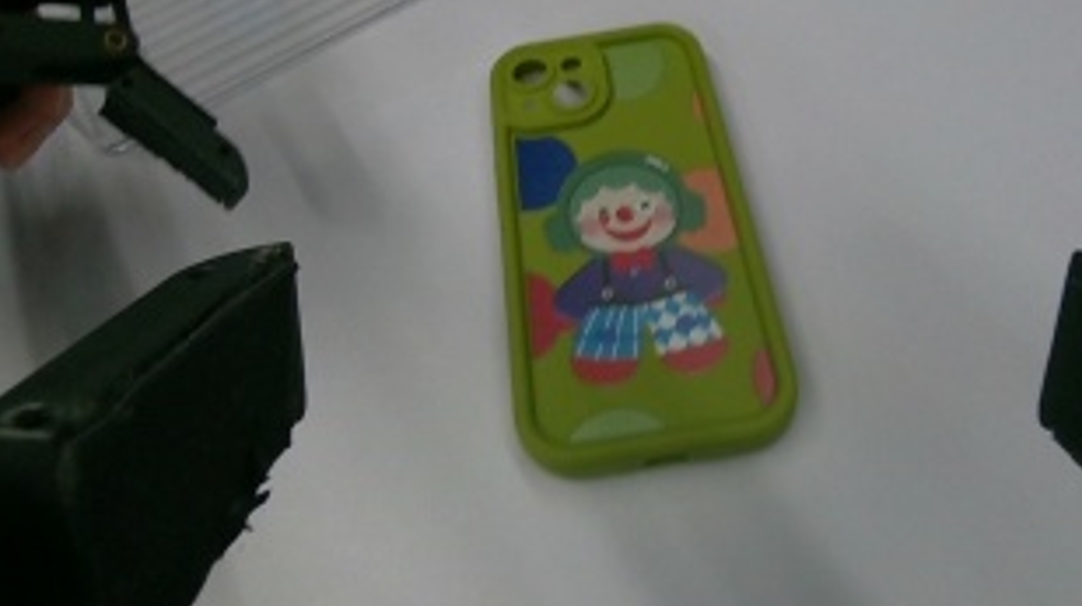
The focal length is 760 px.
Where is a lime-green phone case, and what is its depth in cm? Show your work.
Pixel: (653, 376)
Opposite edges: (504, 266), (751, 231)
Size in the image = √((751 − 504)² + (266 − 231)²) = 249 px
Actual size ≈ 7.3 cm
Distance = focal length × actual size / size in the image = 760 × 7.3 / 249 = 22.3 cm
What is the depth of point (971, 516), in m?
0.187
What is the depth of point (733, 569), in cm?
18.6
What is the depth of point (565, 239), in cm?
23.1
